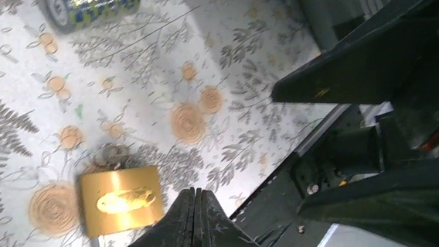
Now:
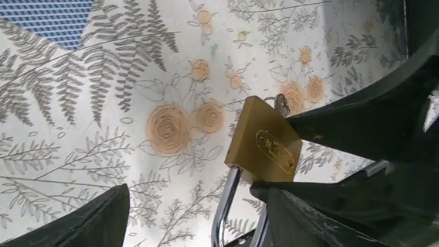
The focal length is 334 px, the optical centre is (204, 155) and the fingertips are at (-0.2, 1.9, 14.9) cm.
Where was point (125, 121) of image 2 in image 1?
[3, 222]
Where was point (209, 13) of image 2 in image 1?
[60, 78]
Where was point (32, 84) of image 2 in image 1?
out of view
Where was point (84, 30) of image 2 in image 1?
out of view
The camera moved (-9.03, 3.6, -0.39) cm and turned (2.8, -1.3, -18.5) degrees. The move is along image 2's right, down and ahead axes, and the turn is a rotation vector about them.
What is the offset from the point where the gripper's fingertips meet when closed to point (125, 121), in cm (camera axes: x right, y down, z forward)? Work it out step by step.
In image 1: (3, 222)
Lens distortion: small
Without the rotation = (3, 222) rotated by (-2.8, 1.3, 18.5) degrees = (-1, 172)
Parallax in x = -1 - 125 = -126 px
Pixels from centre = -1 - 204 = -205 px
Depth = (focal length * move right - pixels from centre * move ahead) / parallax = (334 * (-9.03) - (-205) * (-0.39)) / (-126) = (-3016.02 - 79.95) / (-126) = -3095.97 / (-126) = 24.6 cm
Right of the camera = (x - centre x) * depth / focal length = (125 - 204) * 24.6 / 334 = -5.8 cm
Down from the camera = (y - centre y) * depth / focal length = (121 - 155) * 24.6 / 334 = -2.5 cm
From the fingertips = (right, down, depth) - fingertips = (-5.8, -2.5, 24.6) - (-0.2, 1.9, 14.9) = (-5.6, -4.4, 9.7) cm
Between the fingers? no
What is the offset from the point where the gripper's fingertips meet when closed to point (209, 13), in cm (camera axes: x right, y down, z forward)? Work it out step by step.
In image 1: (60, 78)
Lens distortion: small
Without the rotation = (60, 78) rotated by (-2.8, 1.3, 18.5) degrees = (99, 56)
Parallax in x = 99 - 209 = -110 px
Pixels from centre = 99 - 204 = -105 px
Depth = (focal length * move right - pixels from centre * move ahead) / parallax = (334 * (-9.03) - (-105) * (-0.39)) / (-110) = (-3016.02 - 40.95) / (-110) = -3056.97 / (-110) = 27.8 cm
Right of the camera = (x - centre x) * depth / focal length = (209 - 204) * 27.8 / 334 = 0.4 cm
Down from the camera = (y - centre y) * depth / focal length = (13 - 155) * 27.8 / 334 = -11.8 cm
From the fingertips = (right, down, depth) - fingertips = (0.4, -11.8, 27.8) - (-0.2, 1.9, 14.9) = (0.6, -13.7, 12.9) cm
Between the fingers? no
